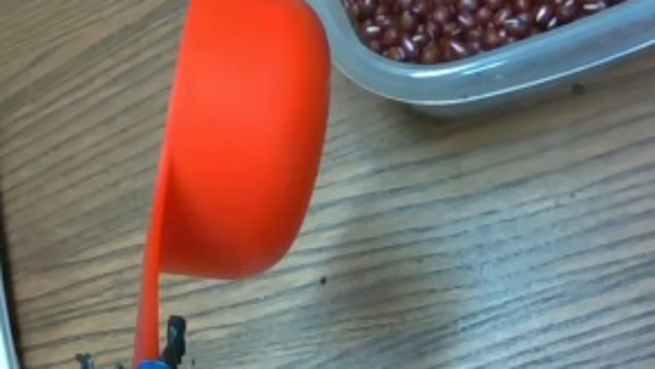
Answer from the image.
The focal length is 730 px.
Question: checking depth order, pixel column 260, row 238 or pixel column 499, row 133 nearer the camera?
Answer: Pixel column 260, row 238.

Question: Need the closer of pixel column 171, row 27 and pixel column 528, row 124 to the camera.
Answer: Pixel column 528, row 124.

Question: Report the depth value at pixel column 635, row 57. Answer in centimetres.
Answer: About 30.5 cm.

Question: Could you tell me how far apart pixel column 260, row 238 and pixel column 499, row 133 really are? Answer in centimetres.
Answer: About 18.9 cm.

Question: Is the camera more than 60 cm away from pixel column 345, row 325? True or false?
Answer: False.

